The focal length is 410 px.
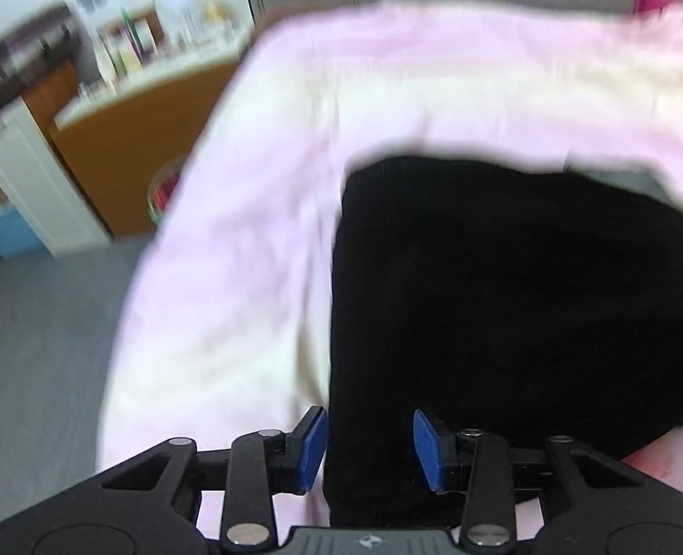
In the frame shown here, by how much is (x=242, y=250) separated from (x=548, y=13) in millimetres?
1035

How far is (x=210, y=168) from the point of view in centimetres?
49.7

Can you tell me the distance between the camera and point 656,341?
0.715ft

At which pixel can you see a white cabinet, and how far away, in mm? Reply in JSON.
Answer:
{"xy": [27, 182], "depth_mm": 1184}

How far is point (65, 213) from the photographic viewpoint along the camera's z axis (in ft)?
4.315

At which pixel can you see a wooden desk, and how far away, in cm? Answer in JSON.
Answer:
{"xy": [137, 160], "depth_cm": 115.0}

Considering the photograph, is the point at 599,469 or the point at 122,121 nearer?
the point at 599,469

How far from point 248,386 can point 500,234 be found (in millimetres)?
217

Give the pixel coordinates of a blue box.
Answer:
(5, 231)

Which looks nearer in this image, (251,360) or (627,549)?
(627,549)

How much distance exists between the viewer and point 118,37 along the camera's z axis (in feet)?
3.403

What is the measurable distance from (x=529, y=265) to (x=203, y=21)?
1410 millimetres

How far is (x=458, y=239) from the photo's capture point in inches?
11.01

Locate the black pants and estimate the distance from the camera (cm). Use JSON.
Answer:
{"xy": [522, 302], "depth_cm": 25.2}

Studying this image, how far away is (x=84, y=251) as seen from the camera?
56.86 inches

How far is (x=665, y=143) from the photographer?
1.463 feet

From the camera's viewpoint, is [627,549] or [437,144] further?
[437,144]

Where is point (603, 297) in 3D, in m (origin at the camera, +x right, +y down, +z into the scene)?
(0.183, 0.010, 0.243)

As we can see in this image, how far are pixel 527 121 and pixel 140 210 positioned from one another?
4.144 ft

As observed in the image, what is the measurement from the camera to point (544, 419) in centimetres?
21.4

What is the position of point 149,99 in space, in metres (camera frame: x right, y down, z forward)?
(-0.553, -0.519, 0.999)

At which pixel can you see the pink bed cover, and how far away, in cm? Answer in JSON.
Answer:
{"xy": [269, 258], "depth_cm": 37.7}
